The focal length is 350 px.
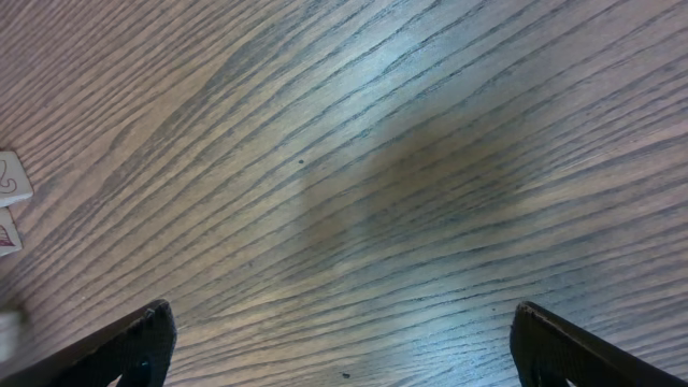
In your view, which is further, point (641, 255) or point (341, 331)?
point (341, 331)

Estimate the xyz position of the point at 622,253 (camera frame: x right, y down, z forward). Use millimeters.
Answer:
(122, 26, 150)

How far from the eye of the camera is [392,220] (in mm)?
170

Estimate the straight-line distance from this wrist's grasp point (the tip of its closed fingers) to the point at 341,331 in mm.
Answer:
103

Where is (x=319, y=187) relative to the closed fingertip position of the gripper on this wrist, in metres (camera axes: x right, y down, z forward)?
(-0.010, -0.037, 0.079)

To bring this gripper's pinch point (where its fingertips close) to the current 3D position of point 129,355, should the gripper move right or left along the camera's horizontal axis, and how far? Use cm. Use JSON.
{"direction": "left", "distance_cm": 4.6}

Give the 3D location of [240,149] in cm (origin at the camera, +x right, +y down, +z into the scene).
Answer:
(-5.2, -2.2, 17.9)

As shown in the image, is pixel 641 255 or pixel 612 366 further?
pixel 641 255

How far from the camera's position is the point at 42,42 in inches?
7.58

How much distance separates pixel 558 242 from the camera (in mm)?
155

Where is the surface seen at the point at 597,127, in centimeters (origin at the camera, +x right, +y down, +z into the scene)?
(10.5, -2.7, 14.2)

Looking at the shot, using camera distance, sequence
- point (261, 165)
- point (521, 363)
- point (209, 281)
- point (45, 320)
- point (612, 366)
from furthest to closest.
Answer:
point (45, 320)
point (209, 281)
point (261, 165)
point (521, 363)
point (612, 366)

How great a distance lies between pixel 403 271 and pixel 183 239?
0.125 metres

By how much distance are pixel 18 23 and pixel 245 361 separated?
232 millimetres

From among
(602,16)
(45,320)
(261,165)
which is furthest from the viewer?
(45,320)

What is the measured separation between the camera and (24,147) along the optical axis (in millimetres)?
212

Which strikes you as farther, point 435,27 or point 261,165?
point 261,165

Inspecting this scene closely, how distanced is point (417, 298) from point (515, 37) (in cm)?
12.6

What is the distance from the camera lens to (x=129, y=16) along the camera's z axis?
0.177 m

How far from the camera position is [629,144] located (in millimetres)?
141

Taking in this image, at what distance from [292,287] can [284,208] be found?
0.045m

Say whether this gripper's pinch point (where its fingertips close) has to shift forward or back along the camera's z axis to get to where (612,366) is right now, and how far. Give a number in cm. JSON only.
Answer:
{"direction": "back", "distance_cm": 3.3}

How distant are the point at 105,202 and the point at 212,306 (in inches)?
3.51

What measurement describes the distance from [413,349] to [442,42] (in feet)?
0.493

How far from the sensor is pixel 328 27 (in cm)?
15.7

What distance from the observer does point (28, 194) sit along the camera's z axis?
0.216 metres

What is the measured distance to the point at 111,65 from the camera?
186 mm
